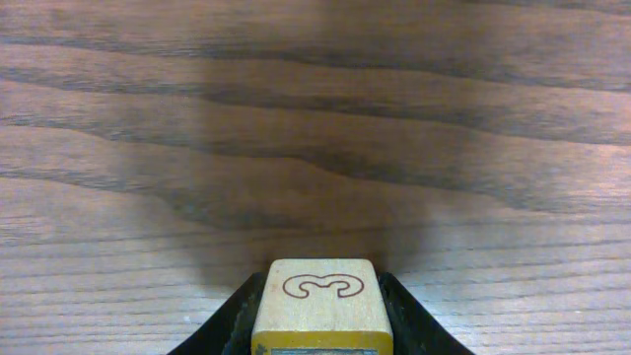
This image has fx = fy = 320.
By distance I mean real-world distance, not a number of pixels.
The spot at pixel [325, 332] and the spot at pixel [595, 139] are 9 cm apart.
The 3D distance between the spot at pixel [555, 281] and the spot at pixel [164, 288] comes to 12 cm.
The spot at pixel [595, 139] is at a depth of 9 cm.
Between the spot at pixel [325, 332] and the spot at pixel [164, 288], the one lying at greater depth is the spot at pixel [164, 288].
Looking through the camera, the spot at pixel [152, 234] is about 9 cm away.
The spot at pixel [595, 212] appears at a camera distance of 9 cm.
